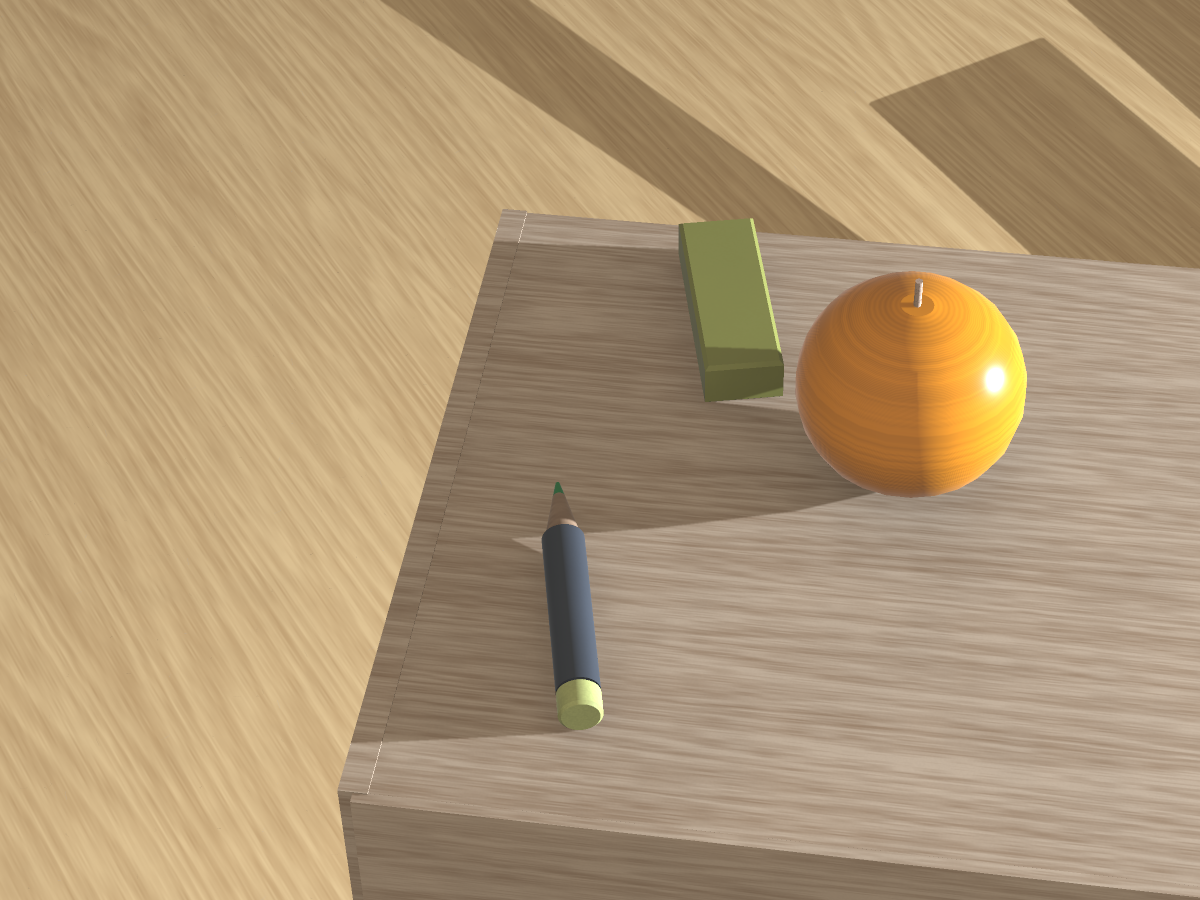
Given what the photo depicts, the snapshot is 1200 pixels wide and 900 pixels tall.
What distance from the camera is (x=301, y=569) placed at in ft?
9.43

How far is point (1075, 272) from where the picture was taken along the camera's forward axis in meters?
0.98

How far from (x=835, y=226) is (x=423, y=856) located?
250.9 centimetres

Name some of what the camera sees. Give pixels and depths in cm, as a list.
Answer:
- marker (571, 619): 84.0 cm

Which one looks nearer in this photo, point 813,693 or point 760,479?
point 813,693

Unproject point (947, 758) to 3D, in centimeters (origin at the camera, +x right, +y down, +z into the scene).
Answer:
(10.8, 9.6, 81.5)

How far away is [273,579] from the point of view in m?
2.86

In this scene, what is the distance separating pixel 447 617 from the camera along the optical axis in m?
0.86

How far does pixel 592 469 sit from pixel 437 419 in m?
2.14

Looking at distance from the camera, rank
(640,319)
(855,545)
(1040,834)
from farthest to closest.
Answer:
(640,319) > (855,545) > (1040,834)

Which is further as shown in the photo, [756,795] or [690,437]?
[690,437]

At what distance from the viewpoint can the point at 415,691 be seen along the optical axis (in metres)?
0.84

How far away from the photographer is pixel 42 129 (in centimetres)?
344.7

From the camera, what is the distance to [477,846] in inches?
32.01

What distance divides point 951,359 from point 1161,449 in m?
0.11

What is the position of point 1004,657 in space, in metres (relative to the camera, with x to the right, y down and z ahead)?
(0.130, 0.067, 0.844)

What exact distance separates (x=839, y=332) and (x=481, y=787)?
0.19 metres

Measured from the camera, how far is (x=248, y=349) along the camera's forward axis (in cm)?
313.1
